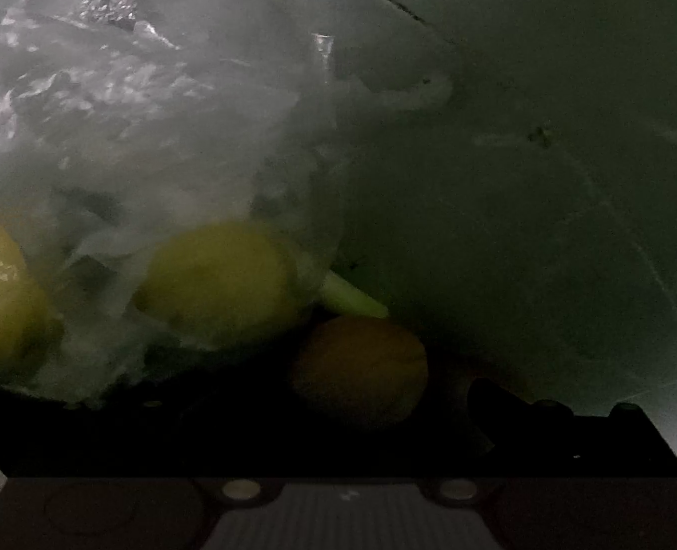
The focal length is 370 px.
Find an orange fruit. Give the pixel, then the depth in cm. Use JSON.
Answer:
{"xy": [362, 371], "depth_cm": 14.6}

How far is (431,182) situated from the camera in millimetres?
145

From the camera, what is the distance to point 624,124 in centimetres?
9.1

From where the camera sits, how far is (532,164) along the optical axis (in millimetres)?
120

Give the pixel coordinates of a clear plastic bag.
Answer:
(138,156)

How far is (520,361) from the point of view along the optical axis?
191 millimetres

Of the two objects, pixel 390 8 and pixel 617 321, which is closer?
pixel 390 8

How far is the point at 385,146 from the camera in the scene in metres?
0.14

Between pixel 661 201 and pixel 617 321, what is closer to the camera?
pixel 661 201

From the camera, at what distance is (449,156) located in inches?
5.26

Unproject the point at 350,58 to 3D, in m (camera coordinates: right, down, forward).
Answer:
(0.004, -0.081, 0.121)

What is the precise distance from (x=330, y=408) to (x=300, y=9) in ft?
0.51

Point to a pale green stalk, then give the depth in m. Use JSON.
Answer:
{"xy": [352, 296], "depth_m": 0.191}

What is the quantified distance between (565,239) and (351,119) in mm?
101

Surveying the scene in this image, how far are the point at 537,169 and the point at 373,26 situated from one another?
8.0 centimetres

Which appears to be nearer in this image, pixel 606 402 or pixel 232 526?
pixel 232 526

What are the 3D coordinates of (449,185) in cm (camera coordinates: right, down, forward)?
(4.5, -3.7, 14.3)

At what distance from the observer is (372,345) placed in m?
0.15

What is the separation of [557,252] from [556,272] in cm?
1.1

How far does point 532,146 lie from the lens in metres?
0.12
